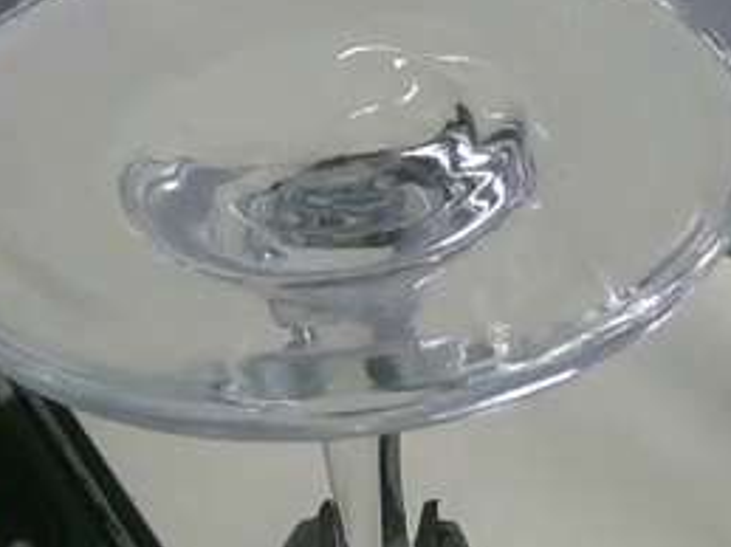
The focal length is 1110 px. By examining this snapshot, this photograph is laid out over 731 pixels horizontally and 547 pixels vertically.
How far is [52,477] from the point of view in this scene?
57.1 centimetres

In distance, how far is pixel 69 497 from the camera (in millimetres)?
559

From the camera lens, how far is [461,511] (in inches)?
15.95

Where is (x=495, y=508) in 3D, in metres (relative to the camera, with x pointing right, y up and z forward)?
(0.047, -0.086, 0.396)

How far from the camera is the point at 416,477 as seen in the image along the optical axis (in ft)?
1.39

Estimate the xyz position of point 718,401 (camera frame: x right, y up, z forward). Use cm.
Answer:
(11.5, -4.2, 35.2)

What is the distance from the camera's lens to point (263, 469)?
0.48 meters

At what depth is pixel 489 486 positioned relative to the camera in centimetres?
40.1

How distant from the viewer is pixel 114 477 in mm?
545

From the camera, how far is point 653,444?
363 millimetres

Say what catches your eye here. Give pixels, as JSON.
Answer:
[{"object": "wine glass", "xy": [325, 193]}]
